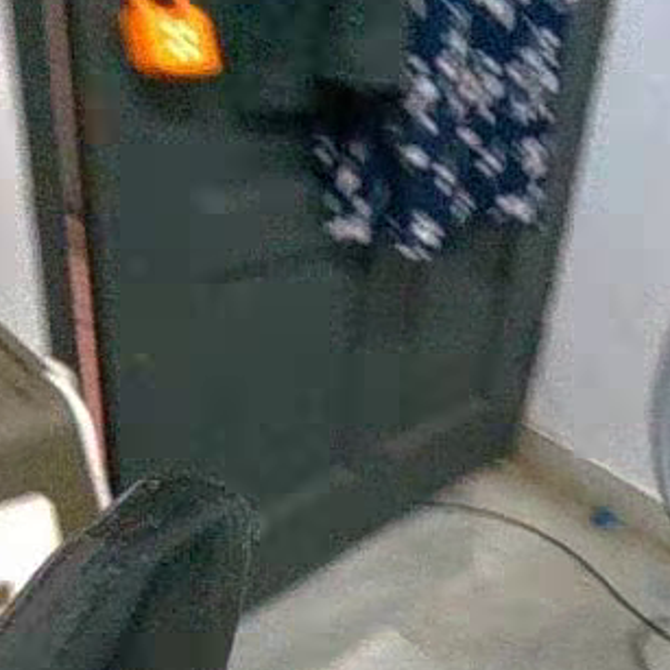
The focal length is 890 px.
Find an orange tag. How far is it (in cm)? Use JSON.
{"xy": [171, 25], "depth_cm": 70.1}
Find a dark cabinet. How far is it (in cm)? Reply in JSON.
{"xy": [295, 262], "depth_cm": 95.5}
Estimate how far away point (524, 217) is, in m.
1.102
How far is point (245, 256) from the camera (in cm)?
90.1
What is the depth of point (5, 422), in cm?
31.1
